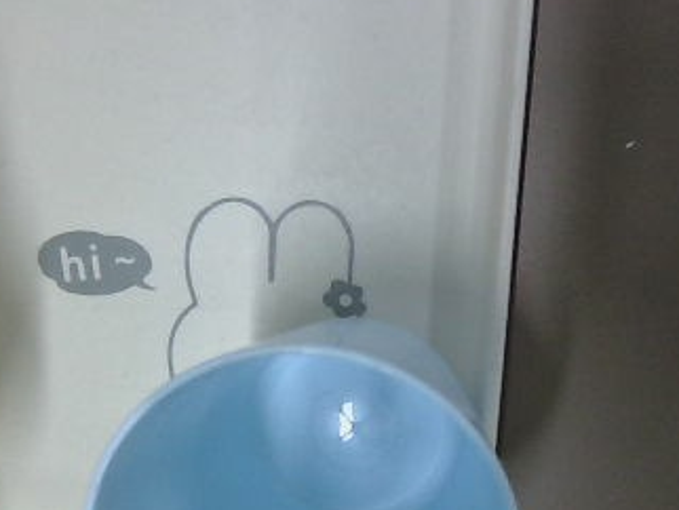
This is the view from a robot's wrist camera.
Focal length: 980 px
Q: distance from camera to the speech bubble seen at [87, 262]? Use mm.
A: 244 mm
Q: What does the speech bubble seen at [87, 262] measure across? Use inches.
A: 0.6 in
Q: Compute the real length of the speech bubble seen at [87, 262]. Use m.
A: 0.028 m
